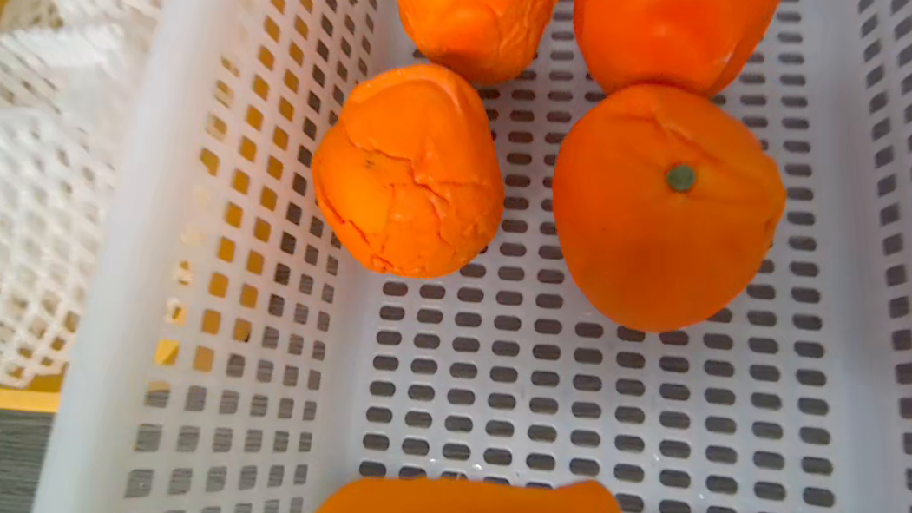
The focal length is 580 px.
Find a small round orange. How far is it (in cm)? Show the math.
Location: (406, 168)
Edges: (317, 196), (496, 154)
Size in the image = √((496 − 317)² + (196 − 154)²) = 184 px
Physical size ≈ 6.4 cm
Depth = focal length × physical size / size in the image = 580 × 6.4 / 184 = 20.2 cm
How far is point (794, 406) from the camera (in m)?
0.213
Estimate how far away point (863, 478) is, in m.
0.203
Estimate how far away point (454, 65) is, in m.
0.231
